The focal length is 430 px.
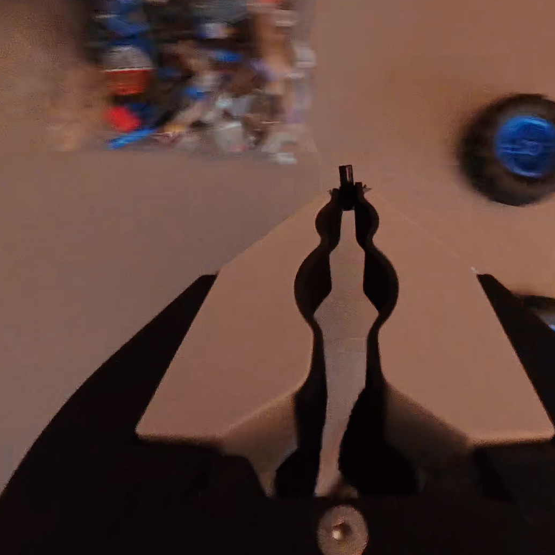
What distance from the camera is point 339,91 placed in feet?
0.747

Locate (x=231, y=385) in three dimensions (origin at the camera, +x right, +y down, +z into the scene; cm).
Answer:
(-0.6, 1.7, 7.5)

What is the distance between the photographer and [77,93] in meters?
0.250

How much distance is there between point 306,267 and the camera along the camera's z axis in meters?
0.097

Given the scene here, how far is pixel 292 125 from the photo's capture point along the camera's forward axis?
23.1 centimetres

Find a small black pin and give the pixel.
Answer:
(344, 175)

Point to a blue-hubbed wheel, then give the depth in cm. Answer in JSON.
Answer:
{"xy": [521, 150], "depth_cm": 19.4}

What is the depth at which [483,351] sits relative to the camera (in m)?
0.073

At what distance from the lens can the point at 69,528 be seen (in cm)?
6.2

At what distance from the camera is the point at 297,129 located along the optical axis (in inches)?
9.13

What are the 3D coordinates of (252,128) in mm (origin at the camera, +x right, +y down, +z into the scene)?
(-10, -81, 229)

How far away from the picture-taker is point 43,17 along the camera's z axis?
25.1 cm

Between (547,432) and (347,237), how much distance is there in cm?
17.5
